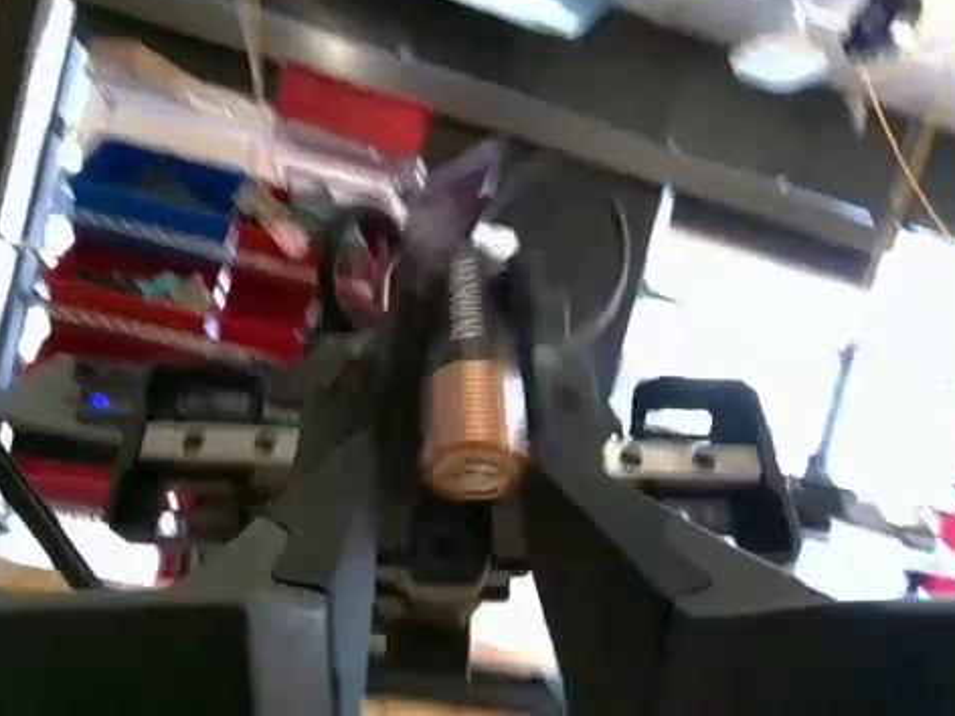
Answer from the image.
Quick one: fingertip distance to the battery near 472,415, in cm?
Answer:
About 1.5 cm from the battery near 472,415.
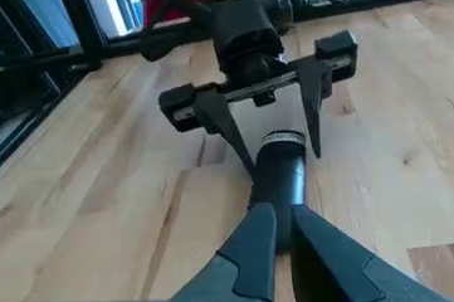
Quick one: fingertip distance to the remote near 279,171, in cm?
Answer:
About 21.4 cm from the remote near 279,171.
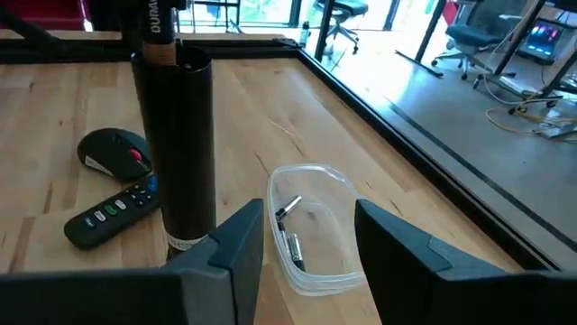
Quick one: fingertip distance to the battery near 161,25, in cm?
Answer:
About 9.7 cm from the battery near 161,25.
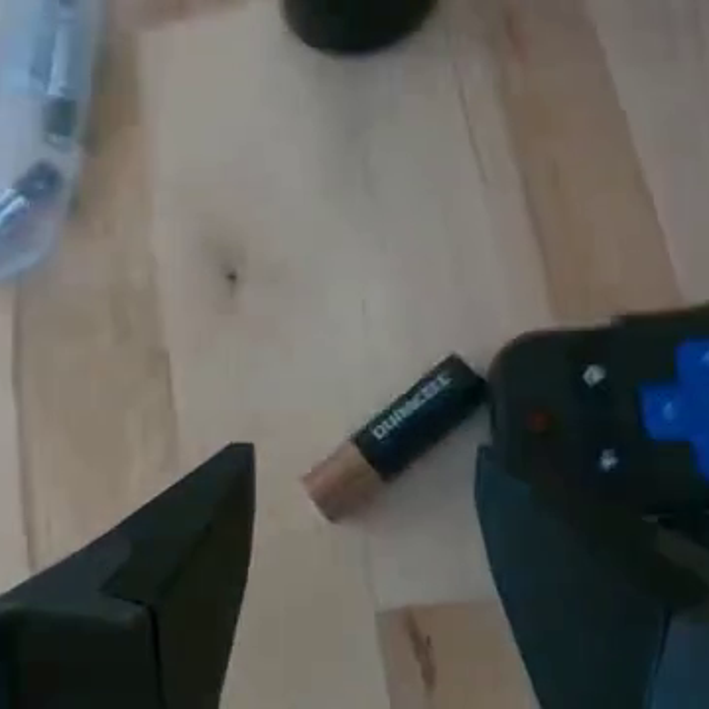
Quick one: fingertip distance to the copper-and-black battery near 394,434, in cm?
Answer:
About 2.8 cm from the copper-and-black battery near 394,434.
